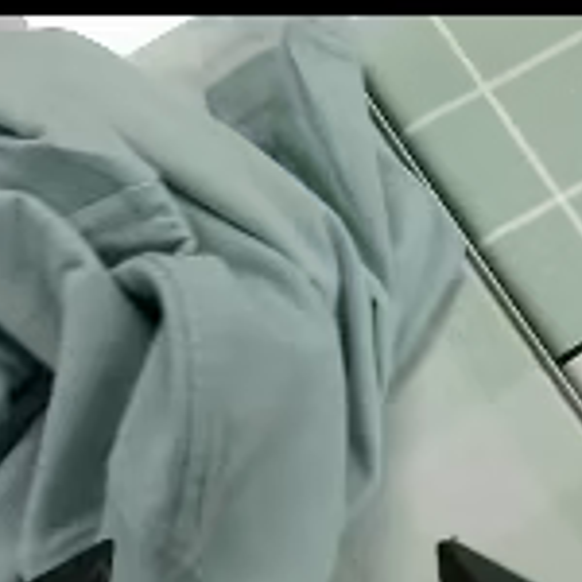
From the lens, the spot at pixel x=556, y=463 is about 33.2 centimeters away.
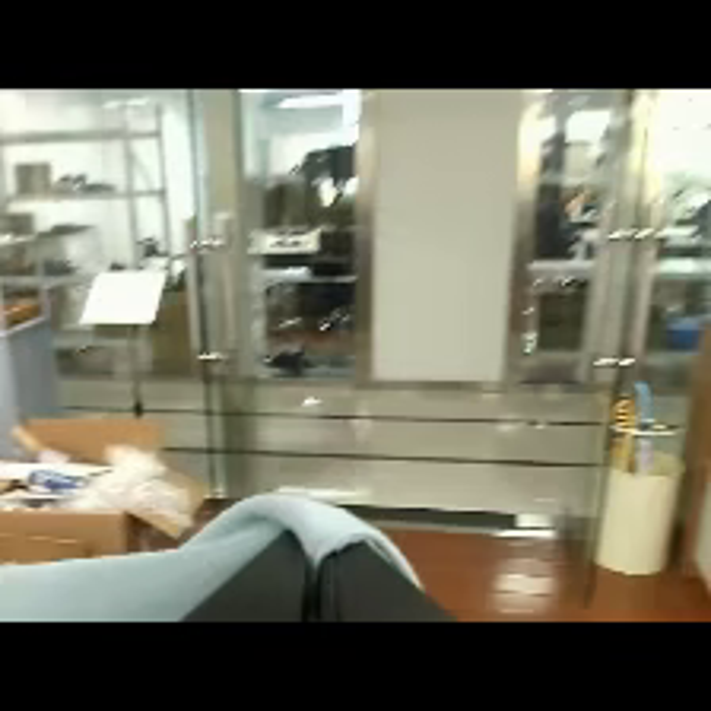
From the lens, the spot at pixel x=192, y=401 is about 212.4 centimeters away.
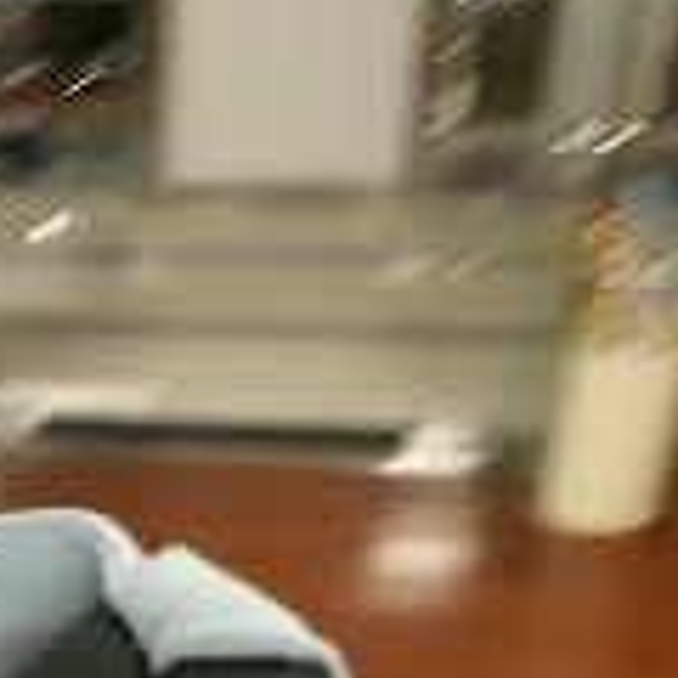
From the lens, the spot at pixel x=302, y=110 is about 223.7 centimeters away.
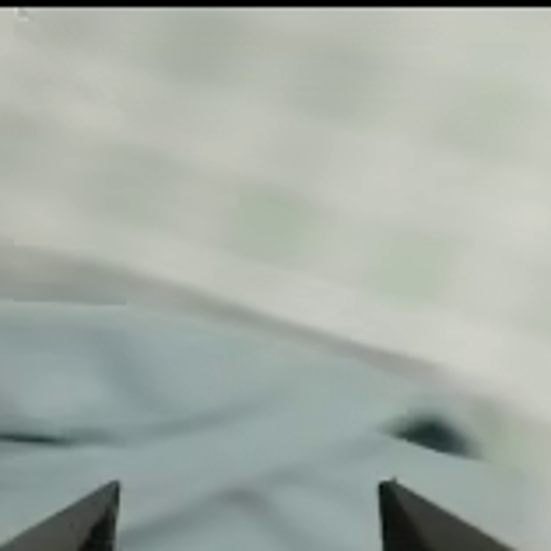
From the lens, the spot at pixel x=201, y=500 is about 38.5 centimeters away.
